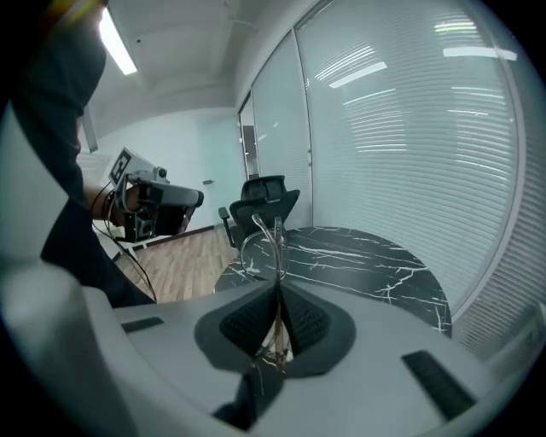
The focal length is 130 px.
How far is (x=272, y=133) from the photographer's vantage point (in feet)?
4.042

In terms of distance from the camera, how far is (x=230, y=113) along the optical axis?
2165 mm

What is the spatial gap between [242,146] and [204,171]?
92.4 centimetres

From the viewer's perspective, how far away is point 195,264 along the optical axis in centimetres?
140.3

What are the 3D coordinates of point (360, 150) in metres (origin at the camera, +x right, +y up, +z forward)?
(0.433, 0.334, 0.543)

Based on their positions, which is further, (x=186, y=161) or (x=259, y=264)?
(x=186, y=161)

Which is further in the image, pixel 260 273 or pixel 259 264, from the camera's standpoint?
pixel 259 264

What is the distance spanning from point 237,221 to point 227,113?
8.579ft

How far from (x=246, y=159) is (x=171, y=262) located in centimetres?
226.2

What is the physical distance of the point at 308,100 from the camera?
2.323ft

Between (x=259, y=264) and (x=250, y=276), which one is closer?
(x=250, y=276)

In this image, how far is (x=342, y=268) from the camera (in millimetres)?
412

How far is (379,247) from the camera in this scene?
0.475 meters

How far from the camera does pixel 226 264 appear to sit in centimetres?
141.6

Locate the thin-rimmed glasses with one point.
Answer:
[260,243]

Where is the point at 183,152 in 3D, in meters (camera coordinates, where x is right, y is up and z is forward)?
(-1.686, 1.179, 1.935)

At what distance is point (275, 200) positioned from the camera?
0.801 metres

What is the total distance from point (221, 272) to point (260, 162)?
1479 mm
